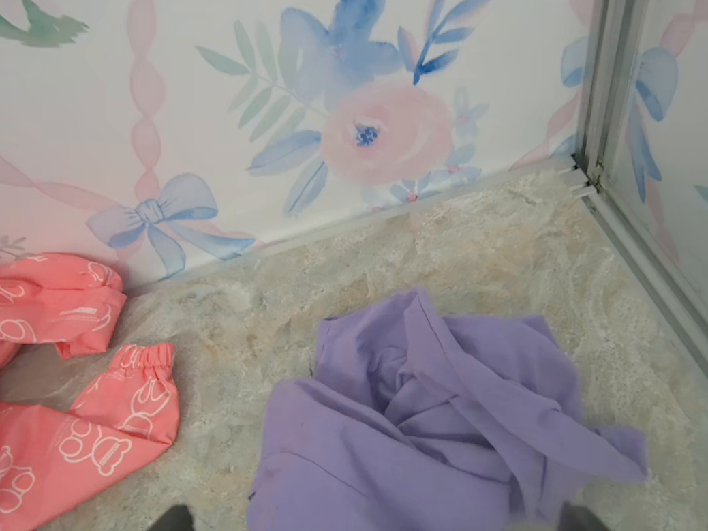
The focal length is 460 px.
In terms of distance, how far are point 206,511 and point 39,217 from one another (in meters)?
0.34

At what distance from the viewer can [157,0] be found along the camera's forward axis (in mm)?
384

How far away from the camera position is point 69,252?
0.54 metres

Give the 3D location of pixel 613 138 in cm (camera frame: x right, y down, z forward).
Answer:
(28.9, -13.2, 49.5)

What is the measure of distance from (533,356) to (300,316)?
9.97 inches

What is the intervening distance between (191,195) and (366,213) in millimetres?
199

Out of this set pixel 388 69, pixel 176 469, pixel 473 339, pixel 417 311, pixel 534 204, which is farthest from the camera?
pixel 534 204

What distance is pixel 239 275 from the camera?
53.3cm

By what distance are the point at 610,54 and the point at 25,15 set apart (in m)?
0.51

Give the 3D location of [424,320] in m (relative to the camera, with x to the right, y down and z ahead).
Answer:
(0.050, 0.037, 0.322)

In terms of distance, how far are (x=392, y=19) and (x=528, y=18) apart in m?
0.13

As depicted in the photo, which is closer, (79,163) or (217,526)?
(217,526)

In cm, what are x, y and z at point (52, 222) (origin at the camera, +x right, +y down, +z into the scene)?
(-32.3, -4.3, 51.2)

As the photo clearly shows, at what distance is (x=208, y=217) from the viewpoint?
21.16 inches

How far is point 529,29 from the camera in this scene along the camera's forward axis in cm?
43.9

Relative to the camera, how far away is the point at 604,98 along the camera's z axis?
467 mm

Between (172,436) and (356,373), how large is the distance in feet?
0.61

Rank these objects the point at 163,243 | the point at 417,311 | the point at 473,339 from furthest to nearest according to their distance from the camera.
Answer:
1. the point at 163,243
2. the point at 417,311
3. the point at 473,339

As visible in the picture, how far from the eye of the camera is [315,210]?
55.3 centimetres

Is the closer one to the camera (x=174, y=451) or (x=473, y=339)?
(x=473, y=339)

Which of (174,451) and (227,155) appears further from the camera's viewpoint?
(227,155)

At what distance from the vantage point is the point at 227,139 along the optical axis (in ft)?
1.56

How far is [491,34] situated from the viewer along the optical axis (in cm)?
43.8
